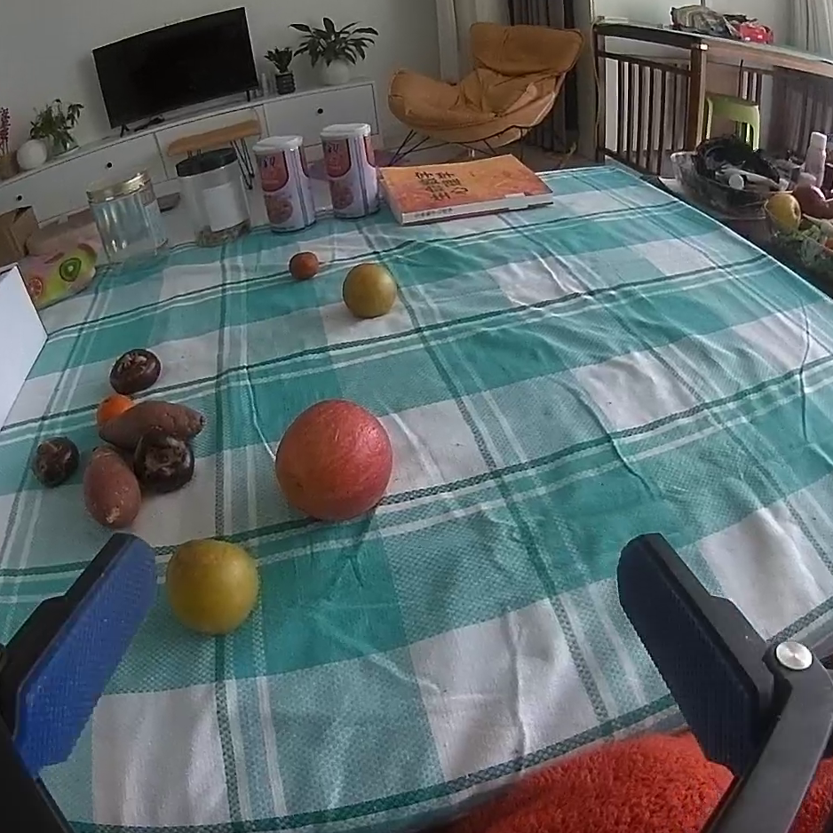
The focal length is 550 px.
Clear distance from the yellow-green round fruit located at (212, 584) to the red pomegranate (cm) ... 4.2
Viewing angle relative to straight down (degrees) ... 48
